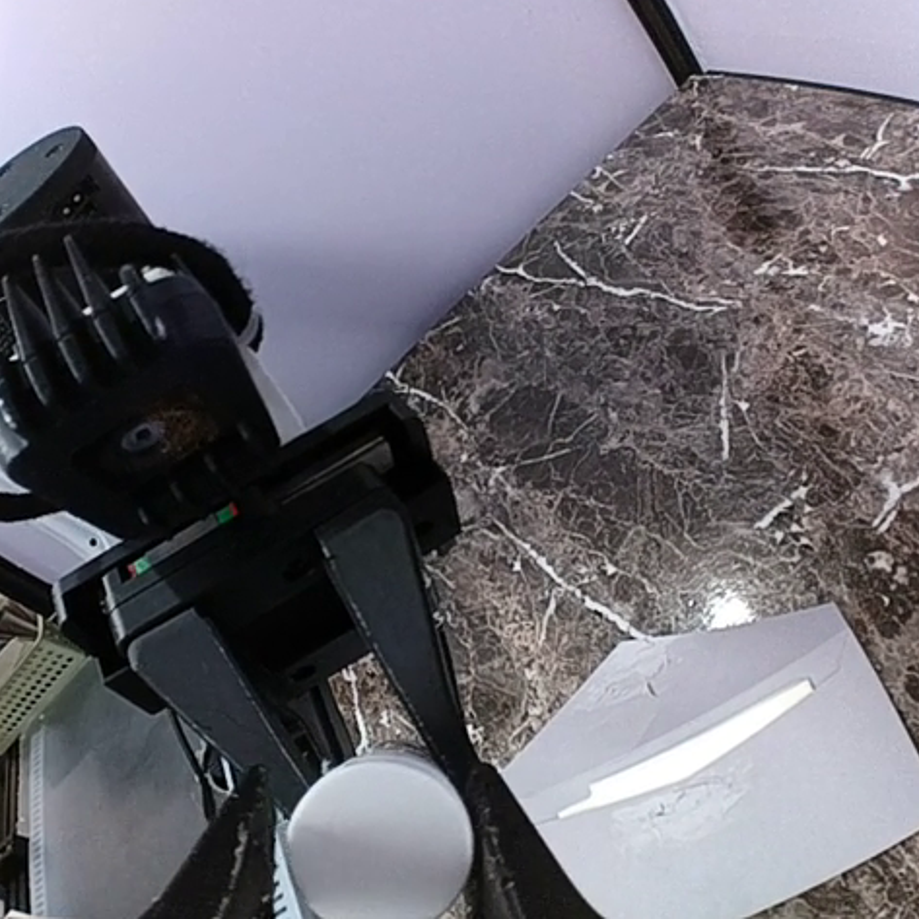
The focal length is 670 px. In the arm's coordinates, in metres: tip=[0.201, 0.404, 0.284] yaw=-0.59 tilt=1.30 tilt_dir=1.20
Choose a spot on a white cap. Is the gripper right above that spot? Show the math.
White cap: at (381, 842)
Spot straight below the gripper: (720, 872)
Offset right in the picture ≈ 0.009 m, ignoring height (the point only appears left of the landing spot because of the viewpoint)
Offset up in the picture ≈ -0.011 m, ignoring height (the point only appears above the landing spot because of the viewpoint)
Picture right, in the arm's axes = (cos(yaw), sin(yaw)) = (cos(-0.59), sin(-0.59)) = (0.831, -0.556)
Picture up, in the arm's axes = (-sin(yaw), cos(yaw)) = (0.556, 0.831)
Move = offset right × picture right + offset up × picture up = 0.009 × (0.831, -0.556) + (-0.011) × (0.556, 0.831) = (0.001, -0.014) m
Goal = tip + move = (0.201, 0.404) + (0.001, -0.014) = (0.202, 0.390) m
Distance to move = √(0.001² + (-0.014)²) = 0.014 m
Lined up (within 0.02 m)? 0.014 < 0.02, so yes
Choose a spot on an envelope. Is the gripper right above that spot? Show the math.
Envelope: at (727, 768)
Spot straight below the gripper: (720, 872)
Offset right in the picture ≈ 0.014 m
Offset up in the picture ≈ 0.051 m
Picture right, in the arm's axes = (cos(yaw), sin(yaw)) = (cos(-0.59), sin(-0.59)) = (0.831, -0.556)
Picture up, in the arm's axes = (-sin(yaw), cos(yaw)) = (0.556, 0.831)
Move = offset right × picture right + offset up × picture up = 0.014 × (0.831, -0.556) + 0.051 × (0.556, 0.831) = (0.040, 0.035) m
Goal = tip + move = (0.201, 0.404) + (0.040, 0.035) = (0.241, 0.439) m
Distance to move = √(0.040² + 0.035²) = 0.053 m
Lined up (within 0.02 m)? 0.053 ≥ 0.02, so no
